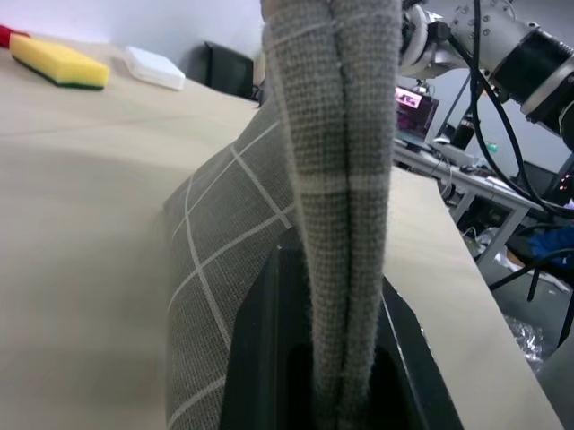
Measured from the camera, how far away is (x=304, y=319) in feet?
0.204

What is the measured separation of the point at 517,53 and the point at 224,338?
356 millimetres

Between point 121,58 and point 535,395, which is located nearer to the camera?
point 535,395

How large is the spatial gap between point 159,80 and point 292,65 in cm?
59.0

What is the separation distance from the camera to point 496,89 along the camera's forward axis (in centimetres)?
33.9

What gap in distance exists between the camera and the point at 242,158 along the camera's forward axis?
0.148 meters

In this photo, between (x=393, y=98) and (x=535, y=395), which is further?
(x=535, y=395)

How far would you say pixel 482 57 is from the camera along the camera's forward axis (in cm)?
32.5

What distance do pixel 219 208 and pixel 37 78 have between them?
1.315ft

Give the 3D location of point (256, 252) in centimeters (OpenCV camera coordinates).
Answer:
(-0.9, 1.1, 10.8)

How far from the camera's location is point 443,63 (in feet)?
1.153

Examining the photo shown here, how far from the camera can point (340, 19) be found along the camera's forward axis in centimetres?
5.3

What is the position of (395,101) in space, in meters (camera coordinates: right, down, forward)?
(0.017, -0.019, 0.056)

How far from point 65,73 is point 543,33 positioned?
1.587ft

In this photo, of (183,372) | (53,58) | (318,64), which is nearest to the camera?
(318,64)

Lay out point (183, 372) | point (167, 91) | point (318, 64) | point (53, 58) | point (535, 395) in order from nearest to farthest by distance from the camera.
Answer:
point (318, 64) < point (183, 372) < point (535, 395) < point (53, 58) < point (167, 91)

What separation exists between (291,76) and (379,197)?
2.4 cm

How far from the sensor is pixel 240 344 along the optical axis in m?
0.061

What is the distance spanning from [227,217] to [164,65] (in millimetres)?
573

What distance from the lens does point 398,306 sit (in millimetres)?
70

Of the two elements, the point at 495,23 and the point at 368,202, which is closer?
the point at 368,202

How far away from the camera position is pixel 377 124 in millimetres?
55

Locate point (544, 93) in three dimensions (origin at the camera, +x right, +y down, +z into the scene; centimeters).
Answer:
(22.7, -10.9, 30.6)
